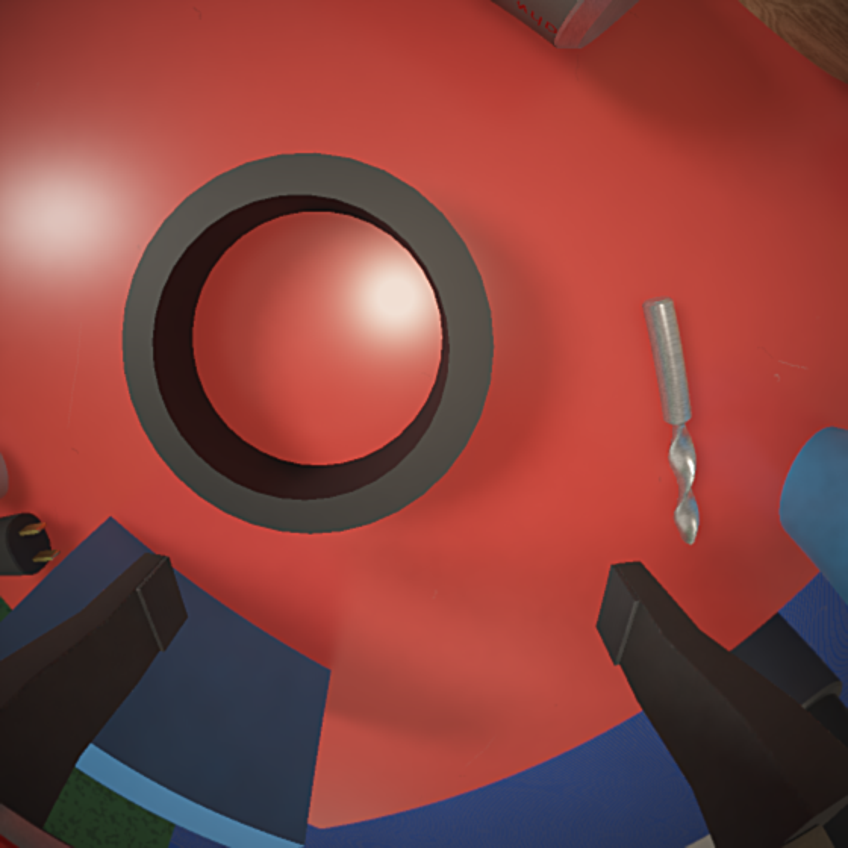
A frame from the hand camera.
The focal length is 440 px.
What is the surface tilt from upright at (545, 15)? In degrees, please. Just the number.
7
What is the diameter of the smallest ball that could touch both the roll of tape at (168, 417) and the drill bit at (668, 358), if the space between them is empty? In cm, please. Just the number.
5.1
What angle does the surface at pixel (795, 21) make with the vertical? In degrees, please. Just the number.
4
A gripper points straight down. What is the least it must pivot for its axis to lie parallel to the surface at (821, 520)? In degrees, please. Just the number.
8
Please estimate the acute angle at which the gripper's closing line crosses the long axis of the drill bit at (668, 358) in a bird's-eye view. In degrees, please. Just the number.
71
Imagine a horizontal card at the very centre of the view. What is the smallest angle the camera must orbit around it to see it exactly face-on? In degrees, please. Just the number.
17
